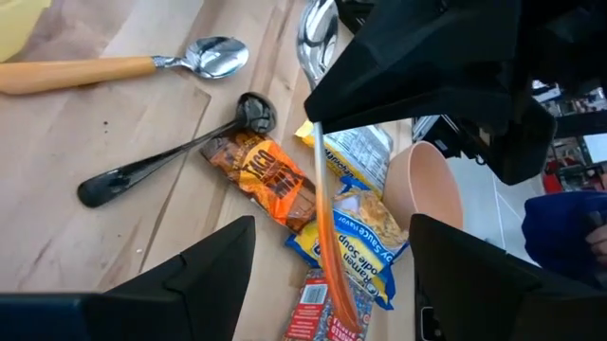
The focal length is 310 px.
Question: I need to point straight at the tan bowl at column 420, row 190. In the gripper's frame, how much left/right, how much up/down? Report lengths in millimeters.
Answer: 162 right, 128 down

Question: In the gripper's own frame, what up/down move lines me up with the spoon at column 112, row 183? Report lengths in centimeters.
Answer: 2.2 down

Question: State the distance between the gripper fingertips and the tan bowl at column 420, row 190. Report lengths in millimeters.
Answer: 390

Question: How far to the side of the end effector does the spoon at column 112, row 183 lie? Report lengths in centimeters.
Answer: 14.4 left

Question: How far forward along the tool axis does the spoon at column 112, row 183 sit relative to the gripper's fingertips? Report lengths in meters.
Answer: 0.098

